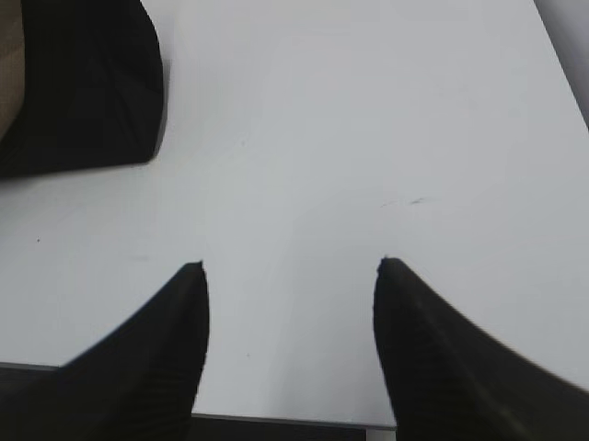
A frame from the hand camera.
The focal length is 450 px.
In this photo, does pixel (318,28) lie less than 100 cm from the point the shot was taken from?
Yes

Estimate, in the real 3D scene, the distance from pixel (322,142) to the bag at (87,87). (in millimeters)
About 196 mm

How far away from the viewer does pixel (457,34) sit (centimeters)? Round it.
About 47 cm

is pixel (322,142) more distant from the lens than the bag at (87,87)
Yes

